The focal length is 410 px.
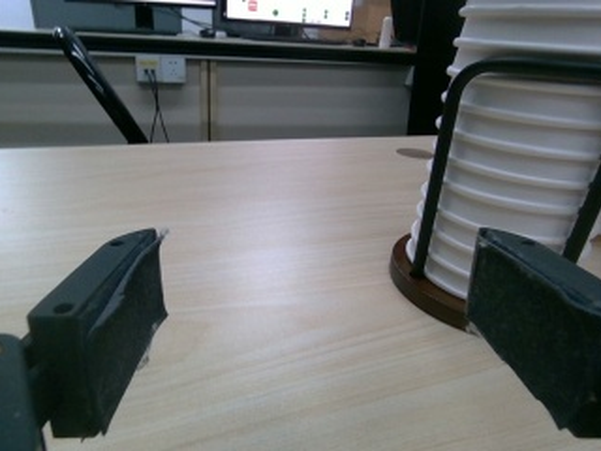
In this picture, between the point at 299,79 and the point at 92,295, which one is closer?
the point at 92,295

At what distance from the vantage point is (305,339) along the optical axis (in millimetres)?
197

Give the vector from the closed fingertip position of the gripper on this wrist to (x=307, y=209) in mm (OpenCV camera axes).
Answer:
(3, -21, 227)

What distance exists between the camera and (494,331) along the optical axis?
9.2 cm

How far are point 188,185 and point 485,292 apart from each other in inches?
12.44

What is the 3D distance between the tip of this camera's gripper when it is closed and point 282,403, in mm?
80

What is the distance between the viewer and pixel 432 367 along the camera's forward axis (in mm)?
188

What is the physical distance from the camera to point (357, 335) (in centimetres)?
20.3

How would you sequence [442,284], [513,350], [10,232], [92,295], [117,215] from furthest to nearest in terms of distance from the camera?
[117,215], [10,232], [442,284], [513,350], [92,295]

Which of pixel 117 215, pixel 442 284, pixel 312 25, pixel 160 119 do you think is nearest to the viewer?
pixel 442 284

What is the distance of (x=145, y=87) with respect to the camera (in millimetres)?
1435

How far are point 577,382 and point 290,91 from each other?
5.491 feet

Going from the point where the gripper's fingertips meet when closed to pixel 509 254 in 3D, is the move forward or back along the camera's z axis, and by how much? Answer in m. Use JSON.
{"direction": "back", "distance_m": 0.026}

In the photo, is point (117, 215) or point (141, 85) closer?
point (117, 215)

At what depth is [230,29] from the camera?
70.46 inches

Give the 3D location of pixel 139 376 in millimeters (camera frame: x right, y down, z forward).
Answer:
(-67, 63, 166)

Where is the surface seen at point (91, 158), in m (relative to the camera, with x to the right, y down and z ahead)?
(-0.224, -0.071, 0.420)

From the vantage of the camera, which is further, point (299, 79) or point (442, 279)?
point (299, 79)

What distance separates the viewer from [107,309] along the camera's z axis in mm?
68

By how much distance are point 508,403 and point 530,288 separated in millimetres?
118

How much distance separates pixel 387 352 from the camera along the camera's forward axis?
0.636 feet

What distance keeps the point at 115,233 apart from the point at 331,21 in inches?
75.51

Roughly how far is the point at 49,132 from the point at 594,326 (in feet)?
5.350

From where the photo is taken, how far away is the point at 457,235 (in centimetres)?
20.9

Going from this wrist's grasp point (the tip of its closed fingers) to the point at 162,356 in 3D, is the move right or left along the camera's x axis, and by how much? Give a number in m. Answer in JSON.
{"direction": "left", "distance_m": 0.064}

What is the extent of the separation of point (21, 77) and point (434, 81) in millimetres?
1388

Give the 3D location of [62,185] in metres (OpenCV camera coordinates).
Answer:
(-0.211, -0.036, 0.348)
